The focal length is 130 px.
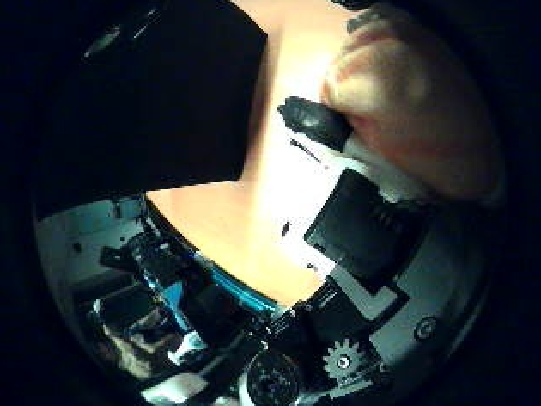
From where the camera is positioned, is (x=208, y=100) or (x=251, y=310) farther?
(x=251, y=310)

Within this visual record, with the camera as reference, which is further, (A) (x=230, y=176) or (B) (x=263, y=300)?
(B) (x=263, y=300)

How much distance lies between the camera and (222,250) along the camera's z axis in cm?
25.4

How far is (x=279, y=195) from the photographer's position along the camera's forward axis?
0.544ft

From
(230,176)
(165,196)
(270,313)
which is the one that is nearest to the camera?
(230,176)

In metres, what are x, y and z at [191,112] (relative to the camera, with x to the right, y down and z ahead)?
(-0.073, -0.083, 0.091)

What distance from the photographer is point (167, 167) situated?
9.3cm

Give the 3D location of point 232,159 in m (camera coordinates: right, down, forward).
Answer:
(-0.049, -0.057, 0.160)

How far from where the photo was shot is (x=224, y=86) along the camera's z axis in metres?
0.106

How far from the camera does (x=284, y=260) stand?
18.3cm

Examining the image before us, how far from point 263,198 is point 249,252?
100 millimetres

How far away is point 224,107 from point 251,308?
0.464m

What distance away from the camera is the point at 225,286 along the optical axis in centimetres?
35.8

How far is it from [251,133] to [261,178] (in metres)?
0.065

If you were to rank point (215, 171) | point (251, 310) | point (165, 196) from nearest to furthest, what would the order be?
point (215, 171)
point (251, 310)
point (165, 196)

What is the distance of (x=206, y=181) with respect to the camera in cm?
14.3

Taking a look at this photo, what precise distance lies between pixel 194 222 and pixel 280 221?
0.233 meters

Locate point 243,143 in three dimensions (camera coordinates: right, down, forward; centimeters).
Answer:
(-3.8, -8.1, 16.6)

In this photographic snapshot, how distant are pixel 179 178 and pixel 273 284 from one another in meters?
0.214

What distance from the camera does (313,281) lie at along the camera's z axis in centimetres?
16.6

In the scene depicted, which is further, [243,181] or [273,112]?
[243,181]

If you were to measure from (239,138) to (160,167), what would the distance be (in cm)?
10.5

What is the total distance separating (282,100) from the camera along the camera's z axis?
135 mm
